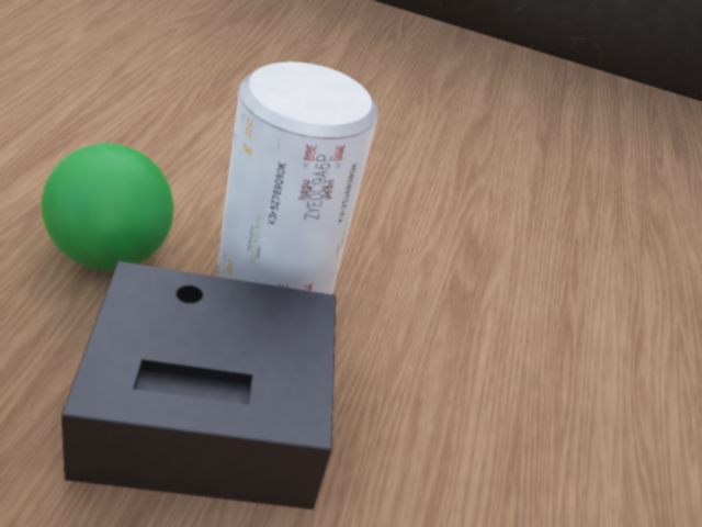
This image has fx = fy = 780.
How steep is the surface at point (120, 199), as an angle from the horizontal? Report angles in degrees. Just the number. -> 48
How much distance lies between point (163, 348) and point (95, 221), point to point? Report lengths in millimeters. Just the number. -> 86
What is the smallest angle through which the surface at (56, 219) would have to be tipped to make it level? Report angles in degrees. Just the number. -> 77
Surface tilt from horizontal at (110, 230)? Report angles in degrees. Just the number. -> 74
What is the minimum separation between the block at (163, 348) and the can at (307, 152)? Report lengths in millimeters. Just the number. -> 16
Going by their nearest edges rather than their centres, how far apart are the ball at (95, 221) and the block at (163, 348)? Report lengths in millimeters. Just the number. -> 21
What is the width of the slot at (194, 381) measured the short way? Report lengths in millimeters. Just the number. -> 16
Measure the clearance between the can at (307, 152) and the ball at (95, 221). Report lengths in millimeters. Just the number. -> 26
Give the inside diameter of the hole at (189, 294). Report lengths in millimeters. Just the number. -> 12
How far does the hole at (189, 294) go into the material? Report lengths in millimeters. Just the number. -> 9
